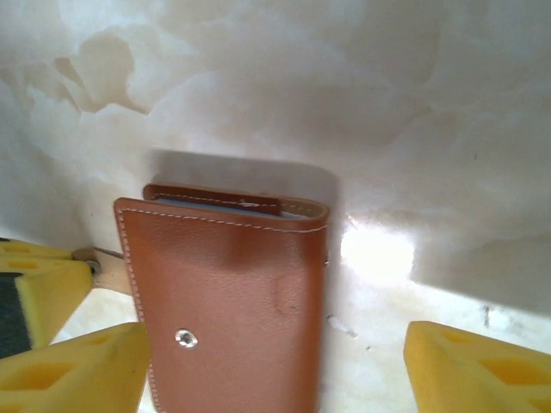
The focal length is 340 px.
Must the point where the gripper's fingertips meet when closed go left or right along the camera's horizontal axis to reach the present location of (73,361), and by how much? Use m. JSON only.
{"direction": "left", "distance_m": 0.043}

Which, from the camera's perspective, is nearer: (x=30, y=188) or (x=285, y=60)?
(x=285, y=60)

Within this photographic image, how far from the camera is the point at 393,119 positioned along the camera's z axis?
0.093 m

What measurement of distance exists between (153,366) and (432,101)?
0.475 feet

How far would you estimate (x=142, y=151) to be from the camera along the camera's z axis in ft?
0.429

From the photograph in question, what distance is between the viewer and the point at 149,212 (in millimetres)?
111

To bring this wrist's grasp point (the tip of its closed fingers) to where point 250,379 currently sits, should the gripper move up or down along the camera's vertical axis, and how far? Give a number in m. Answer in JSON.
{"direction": "down", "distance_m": 0.028}

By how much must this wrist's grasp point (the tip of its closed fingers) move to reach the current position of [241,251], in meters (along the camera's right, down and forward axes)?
(-0.011, -0.023, 0.010)

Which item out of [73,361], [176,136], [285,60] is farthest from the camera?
[176,136]

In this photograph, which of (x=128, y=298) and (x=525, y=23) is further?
(x=128, y=298)

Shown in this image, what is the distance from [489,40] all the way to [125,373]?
116mm

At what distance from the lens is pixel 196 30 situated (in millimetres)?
104

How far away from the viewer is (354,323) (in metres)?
0.123

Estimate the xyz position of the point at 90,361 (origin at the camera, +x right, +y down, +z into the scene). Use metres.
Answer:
(-0.038, 0.031, 0.068)

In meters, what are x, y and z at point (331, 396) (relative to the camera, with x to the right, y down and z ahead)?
(0.023, 0.078, 0.141)

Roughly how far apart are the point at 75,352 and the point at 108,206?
0.089 metres

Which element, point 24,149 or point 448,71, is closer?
point 448,71

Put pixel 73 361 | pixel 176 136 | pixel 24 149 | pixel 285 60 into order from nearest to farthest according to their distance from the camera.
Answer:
pixel 73 361 → pixel 285 60 → pixel 176 136 → pixel 24 149

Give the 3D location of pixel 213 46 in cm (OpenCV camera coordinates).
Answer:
(-1.9, -5.1, 10.4)

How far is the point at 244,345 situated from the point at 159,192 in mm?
65

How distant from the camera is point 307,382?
0.125m

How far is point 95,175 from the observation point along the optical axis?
14.6 cm

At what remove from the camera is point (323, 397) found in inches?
5.66

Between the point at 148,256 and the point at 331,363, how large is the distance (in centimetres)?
8.2

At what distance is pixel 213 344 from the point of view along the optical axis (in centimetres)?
12.5

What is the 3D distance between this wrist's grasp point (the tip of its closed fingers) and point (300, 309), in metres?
0.016

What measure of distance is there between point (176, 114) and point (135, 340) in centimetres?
7.5
